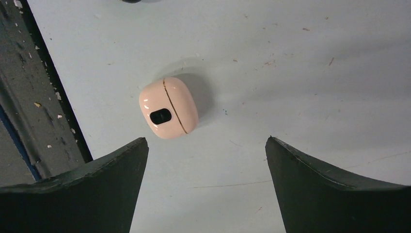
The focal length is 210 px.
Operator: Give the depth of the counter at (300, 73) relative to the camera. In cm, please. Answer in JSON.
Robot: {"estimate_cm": 18.5}
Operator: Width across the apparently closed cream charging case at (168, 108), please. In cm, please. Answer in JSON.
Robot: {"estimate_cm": 4.4}
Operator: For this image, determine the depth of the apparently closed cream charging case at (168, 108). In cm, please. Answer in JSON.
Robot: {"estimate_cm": 17.3}
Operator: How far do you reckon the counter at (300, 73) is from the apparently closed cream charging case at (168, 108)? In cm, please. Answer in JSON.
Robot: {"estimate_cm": 12.0}
